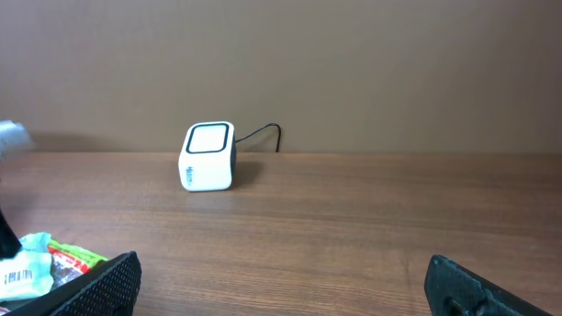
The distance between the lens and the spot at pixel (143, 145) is 70.8 cm.
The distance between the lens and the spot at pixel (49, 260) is 33.8 cm.
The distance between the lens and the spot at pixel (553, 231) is 36.5 cm.
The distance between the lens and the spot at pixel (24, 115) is 73.1 cm.
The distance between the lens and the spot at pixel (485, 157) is 55.2 cm.
